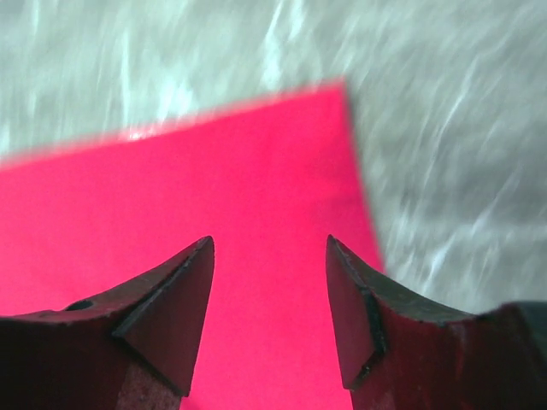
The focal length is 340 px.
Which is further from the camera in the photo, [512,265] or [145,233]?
[145,233]

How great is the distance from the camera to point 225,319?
23.3 cm

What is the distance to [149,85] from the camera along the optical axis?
20.6 cm

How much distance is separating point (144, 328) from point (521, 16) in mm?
192

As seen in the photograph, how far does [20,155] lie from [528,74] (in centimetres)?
32.5

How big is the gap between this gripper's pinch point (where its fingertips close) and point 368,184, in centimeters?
7.1

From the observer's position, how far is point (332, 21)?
0.556ft

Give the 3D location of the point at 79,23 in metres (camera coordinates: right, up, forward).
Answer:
(-0.126, 0.113, 0.209)

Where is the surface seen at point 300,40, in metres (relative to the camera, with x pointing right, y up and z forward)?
(0.011, 0.086, 0.176)

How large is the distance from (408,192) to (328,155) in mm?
47

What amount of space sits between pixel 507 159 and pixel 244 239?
0.491 feet

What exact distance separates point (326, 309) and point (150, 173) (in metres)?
0.143

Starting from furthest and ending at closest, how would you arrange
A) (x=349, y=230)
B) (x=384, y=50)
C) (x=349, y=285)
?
(x=349, y=230), (x=384, y=50), (x=349, y=285)

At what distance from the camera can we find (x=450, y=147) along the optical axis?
169 mm

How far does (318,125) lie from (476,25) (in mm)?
86

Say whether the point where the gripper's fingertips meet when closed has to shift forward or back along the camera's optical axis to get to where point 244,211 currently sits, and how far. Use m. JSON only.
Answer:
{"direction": "forward", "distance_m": 0.058}

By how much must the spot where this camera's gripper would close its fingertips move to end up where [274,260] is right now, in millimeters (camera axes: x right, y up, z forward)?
(2, -17, 62)

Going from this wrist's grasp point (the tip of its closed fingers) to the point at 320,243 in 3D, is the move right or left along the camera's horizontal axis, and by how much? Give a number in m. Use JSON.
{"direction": "right", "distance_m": 0.029}

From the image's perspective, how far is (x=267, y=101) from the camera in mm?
189

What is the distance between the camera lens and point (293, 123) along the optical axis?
187mm

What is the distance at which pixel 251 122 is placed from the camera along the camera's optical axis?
19.3cm

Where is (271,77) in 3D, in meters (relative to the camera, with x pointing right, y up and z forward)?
(-0.005, 0.069, 0.185)

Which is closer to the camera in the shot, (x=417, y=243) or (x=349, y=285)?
(x=349, y=285)

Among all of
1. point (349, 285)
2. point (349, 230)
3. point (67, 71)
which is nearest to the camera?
point (349, 285)

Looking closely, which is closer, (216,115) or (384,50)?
(384,50)

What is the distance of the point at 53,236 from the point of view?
26.1cm

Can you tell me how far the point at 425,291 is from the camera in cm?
19.2
